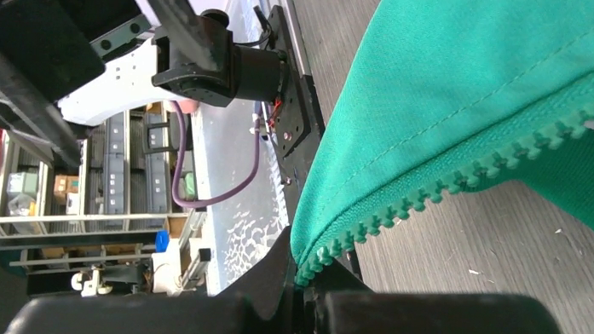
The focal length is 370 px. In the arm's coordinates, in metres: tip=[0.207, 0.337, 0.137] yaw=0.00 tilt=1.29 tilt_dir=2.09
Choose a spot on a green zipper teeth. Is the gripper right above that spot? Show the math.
Green zipper teeth: at (549, 137)
Spot straight below the gripper: (494, 231)
Gap right in the image ~ 0.090 m
Gap up in the image ~ 0.022 m
Image right, in the arm's axes = (cos(yaw), sin(yaw)) = (cos(0.00), sin(0.00)) = (1.000, 0.000)
Image up, in the arm's axes = (-sin(yaw), cos(yaw)) = (0.000, 1.000)
Move = gap right * image right + gap up * image up = 0.090 * (1.000, 0.000) + 0.022 * (0.000, 1.000) = (0.090, 0.022) m
Goal = tip + move = (0.207, 0.337) + (0.090, 0.022) = (0.297, 0.359) m
Distance to move = sqrt(0.090**2 + 0.022**2) = 0.093 m
Lined up (within 0.02 m)? 0.093 >= 0.02, so no
